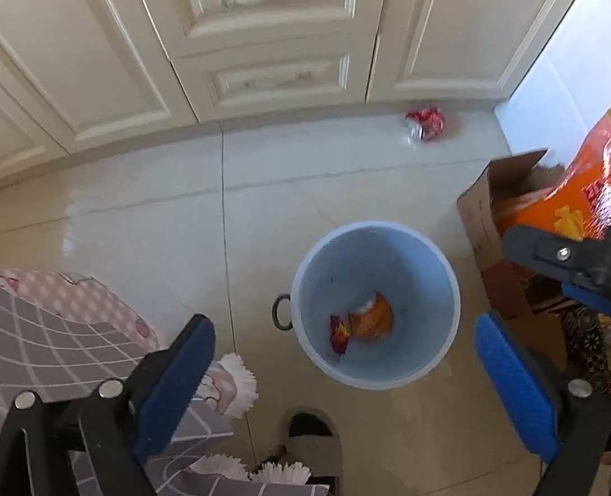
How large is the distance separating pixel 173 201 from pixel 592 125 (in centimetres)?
98.1

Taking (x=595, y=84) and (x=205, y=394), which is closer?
(x=205, y=394)

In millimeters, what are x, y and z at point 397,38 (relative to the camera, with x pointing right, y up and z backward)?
(174, 412, -570)

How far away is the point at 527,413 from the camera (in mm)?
71

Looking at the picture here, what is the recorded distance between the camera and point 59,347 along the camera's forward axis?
239 mm

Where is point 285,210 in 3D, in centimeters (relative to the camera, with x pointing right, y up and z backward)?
(-4.7, 8.6, -80.3)

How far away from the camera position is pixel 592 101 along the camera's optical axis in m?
0.47

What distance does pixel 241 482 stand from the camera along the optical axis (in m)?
0.23

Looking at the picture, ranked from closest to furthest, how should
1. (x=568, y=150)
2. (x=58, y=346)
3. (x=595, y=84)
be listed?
(x=58, y=346) → (x=595, y=84) → (x=568, y=150)

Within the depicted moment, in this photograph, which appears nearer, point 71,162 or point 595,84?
point 595,84

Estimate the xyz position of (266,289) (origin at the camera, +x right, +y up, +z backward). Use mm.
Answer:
(-86, -92, -756)

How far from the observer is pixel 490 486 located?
0.60m

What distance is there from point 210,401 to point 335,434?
0.49 meters

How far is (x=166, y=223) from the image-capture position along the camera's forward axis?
0.81m

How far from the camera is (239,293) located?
0.76 metres

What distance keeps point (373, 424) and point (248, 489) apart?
523 millimetres

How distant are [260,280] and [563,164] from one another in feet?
2.46

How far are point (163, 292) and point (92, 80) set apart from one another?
1.646 ft

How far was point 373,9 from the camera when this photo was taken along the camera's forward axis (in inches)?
19.59

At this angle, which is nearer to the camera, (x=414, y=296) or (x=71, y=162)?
(x=414, y=296)

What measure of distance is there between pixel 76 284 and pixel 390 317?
0.57m

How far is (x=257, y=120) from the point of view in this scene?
0.83m

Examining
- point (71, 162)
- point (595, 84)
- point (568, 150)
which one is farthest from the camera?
point (71, 162)
